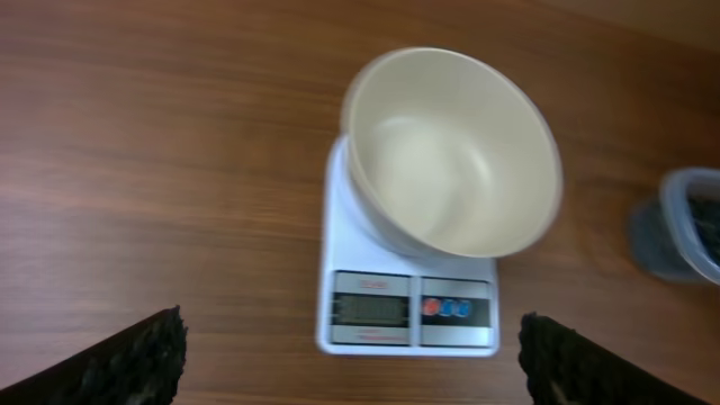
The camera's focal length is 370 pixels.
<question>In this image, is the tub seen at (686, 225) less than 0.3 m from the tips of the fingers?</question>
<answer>no</answer>
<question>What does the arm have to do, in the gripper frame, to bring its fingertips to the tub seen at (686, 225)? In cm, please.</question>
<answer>right: 30.4 cm, then down: 9.4 cm, then forward: 22.3 cm</answer>
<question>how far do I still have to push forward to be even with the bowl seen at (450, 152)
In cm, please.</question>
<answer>approximately 24.7 cm</answer>
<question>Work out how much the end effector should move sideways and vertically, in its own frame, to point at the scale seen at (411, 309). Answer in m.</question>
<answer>right: 0.041 m, then down: 0.134 m</answer>
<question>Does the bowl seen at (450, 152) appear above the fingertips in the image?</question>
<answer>yes</answer>
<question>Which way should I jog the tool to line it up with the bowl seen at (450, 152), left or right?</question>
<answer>right</answer>
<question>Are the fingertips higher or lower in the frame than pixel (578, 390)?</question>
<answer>higher</answer>
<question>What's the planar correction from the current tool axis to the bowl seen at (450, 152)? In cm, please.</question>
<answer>right: 8.1 cm, then down: 3.2 cm</answer>
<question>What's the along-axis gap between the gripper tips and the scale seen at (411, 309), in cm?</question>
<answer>approximately 15.6 cm</answer>
